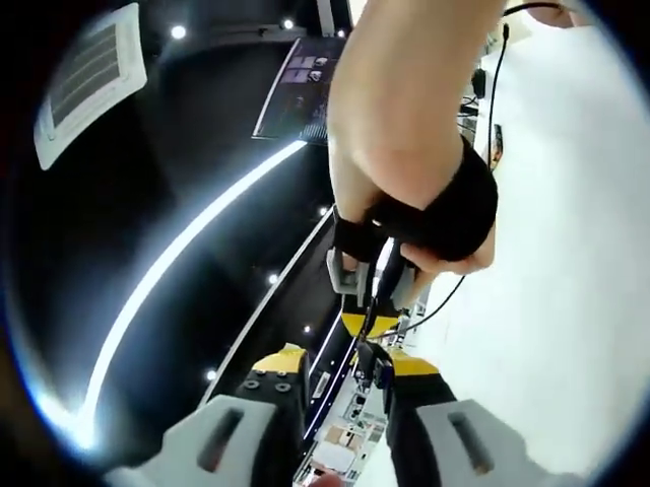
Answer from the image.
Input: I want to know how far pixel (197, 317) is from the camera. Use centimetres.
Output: 205.0 centimetres.
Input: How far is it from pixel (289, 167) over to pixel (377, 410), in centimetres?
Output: 311.6 centimetres.
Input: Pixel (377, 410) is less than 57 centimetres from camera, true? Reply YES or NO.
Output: NO.
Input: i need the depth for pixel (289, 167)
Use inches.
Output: 117.0 inches.
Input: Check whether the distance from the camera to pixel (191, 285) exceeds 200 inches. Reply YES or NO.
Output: NO.
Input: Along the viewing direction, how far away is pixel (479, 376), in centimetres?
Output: 17.9 centimetres.
